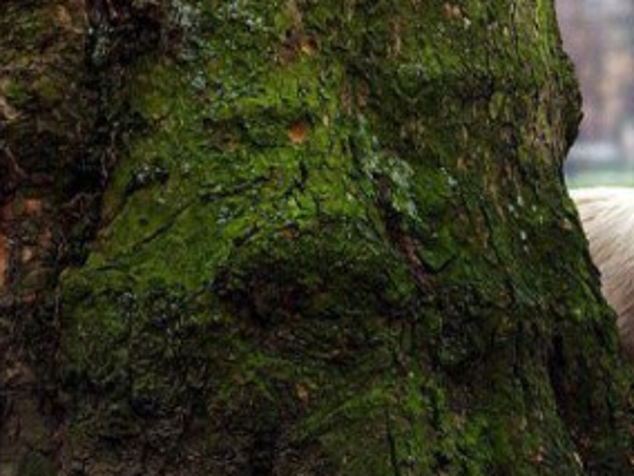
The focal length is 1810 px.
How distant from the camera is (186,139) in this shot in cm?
452

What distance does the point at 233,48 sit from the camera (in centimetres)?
457

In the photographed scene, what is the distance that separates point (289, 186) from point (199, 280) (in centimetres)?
32

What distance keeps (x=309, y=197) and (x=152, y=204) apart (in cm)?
39

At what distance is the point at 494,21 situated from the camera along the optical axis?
4882 millimetres

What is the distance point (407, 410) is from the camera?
4.45 metres

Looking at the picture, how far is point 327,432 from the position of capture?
439 centimetres

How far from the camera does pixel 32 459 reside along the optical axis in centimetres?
448

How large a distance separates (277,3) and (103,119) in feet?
1.74

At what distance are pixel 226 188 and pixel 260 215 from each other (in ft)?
0.36

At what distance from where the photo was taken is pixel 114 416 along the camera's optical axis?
4428 millimetres

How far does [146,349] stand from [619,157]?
72.0 metres

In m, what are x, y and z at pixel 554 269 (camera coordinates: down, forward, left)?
(0.08, 4.92, -0.64)

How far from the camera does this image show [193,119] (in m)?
4.53

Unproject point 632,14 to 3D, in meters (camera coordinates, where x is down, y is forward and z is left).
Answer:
(-8.06, 66.54, -11.39)

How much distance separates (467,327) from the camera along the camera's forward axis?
4.61 metres

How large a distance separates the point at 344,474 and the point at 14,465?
832mm

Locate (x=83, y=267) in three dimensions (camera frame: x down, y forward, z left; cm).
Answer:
(7, 450, 58)
